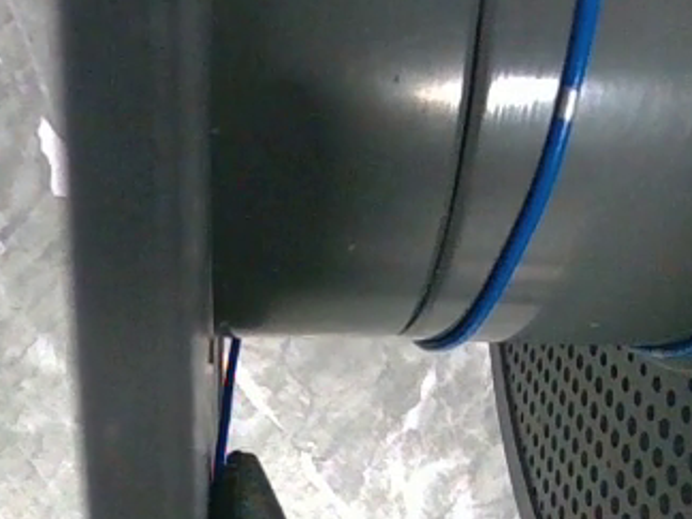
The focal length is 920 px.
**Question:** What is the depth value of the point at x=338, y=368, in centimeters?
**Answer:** 25.7 cm

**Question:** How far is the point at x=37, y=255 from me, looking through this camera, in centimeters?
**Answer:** 23.7 cm

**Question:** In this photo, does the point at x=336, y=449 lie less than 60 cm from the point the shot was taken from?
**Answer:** Yes

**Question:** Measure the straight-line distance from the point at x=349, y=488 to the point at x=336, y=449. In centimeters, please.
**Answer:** 1.2 cm

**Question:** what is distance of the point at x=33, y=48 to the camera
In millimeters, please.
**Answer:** 232 mm

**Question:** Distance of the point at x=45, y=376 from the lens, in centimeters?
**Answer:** 24.0 cm

